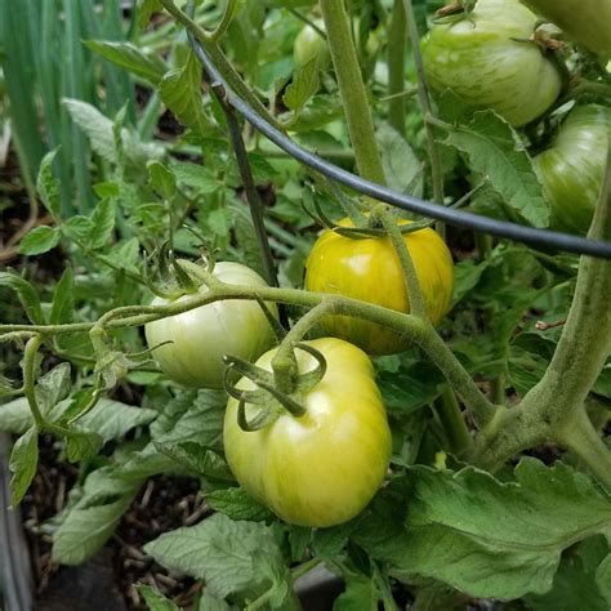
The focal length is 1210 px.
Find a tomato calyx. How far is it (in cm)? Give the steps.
Position in the image: (270, 389)
Edges: (230, 396), (325, 373)
Span in pixels = sqrt((325 - 230)**2 + (396 - 373)**2) = 98 px
Real span ~ 3.6 cm
Depth = focal length * real span / span in pixels = 1210 * 3.6 / 98 = 44.4 cm
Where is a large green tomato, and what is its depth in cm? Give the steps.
Position in the image: (316, 442)
Edges: (275, 512), (366, 356)
Span in pixels = sqrt((366 - 275)**2 + (512 - 356)**2) = 181 px
Real span ~ 6.6 cm
Depth = focal length * real span / span in pixels = 1210 * 6.6 / 181 = 44.1 cm
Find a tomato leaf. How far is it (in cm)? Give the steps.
Position in the image: (224, 556)
Edges: (145, 545), (286, 569)
Span in pixels = sqrt((286 - 145)**2 + (569 - 545)**2) = 143 px
Real span ~ 7.2 cm
Depth = focal length * real span / span in pixels = 1210 * 7.2 / 143 = 60.9 cm
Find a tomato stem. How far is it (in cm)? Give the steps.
Position in the image: (405, 263)
Edges: (384, 206), (423, 317)
Span in pixels = sqrt((423 - 384)**2 + (317 - 206)**2) = 118 px
Real span ~ 4.7 cm
Depth = focal length * real span / span in pixels = 1210 * 4.7 / 118 = 48.2 cm
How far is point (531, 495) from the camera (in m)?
0.48
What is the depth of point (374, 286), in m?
0.49
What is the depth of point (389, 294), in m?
0.50
